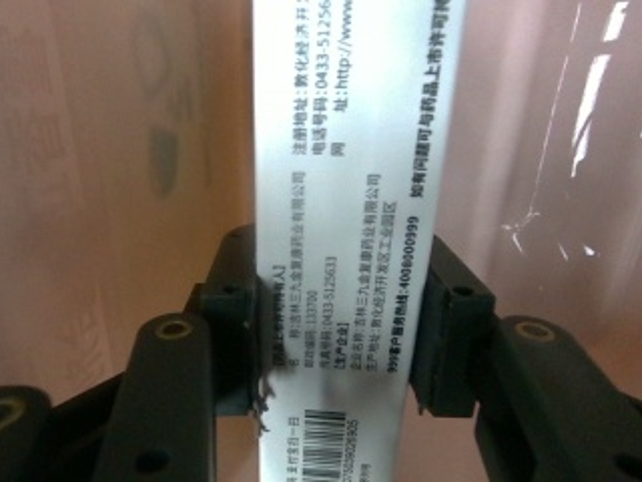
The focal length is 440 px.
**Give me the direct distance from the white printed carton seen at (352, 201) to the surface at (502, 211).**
about 10.8cm

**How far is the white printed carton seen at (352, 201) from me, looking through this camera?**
about 7.5cm

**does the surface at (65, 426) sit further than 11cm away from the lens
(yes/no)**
no

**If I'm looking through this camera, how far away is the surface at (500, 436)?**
about 7.0cm

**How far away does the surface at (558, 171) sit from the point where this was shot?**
about 15.7cm

